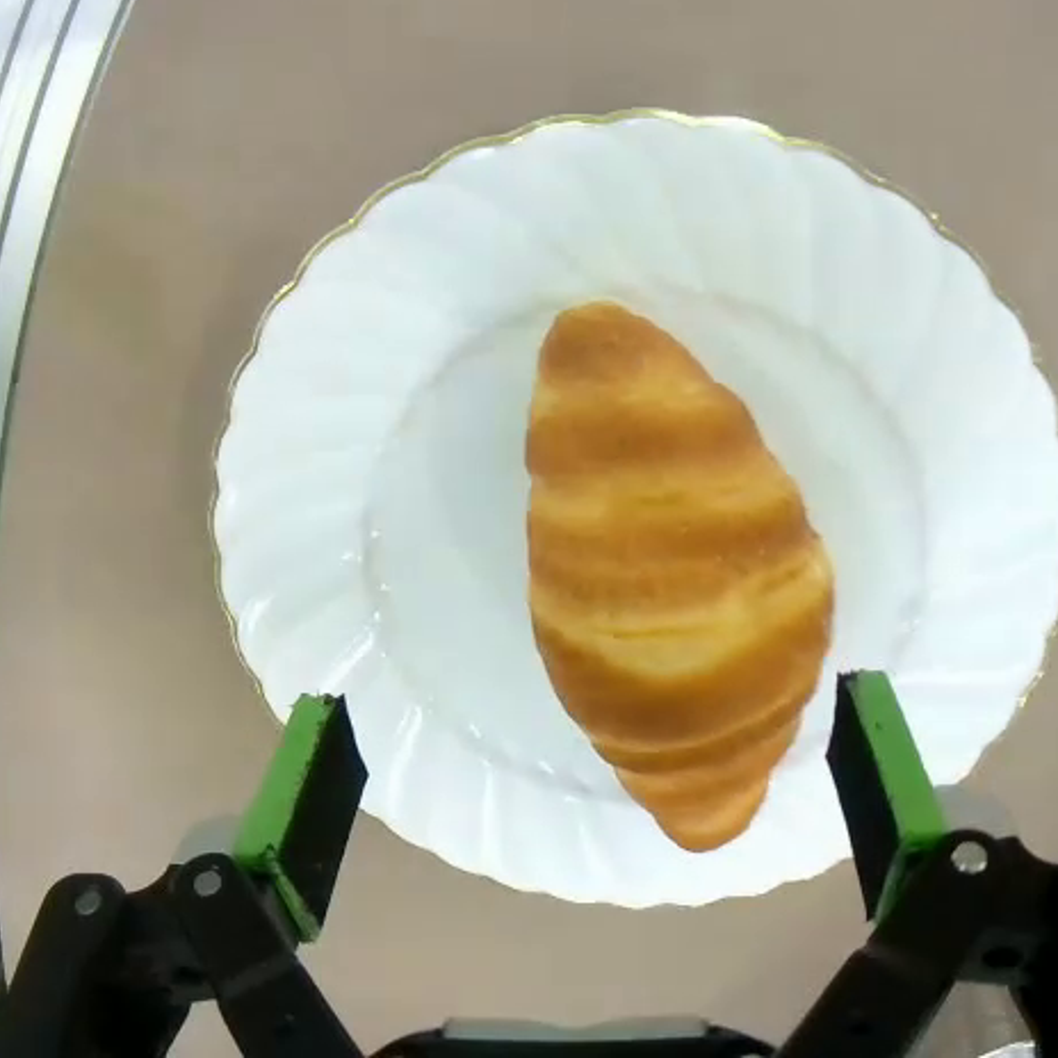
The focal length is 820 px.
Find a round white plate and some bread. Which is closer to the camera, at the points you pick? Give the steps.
Round white plate: at (372, 477), depth ≈ 19.9 cm
Bread: at (676, 557), depth ≈ 16.3 cm
Compare the depths: 16.3 < 19.9
Answer: bread
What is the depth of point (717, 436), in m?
0.167
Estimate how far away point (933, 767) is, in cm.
21.5
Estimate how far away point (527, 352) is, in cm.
18.4
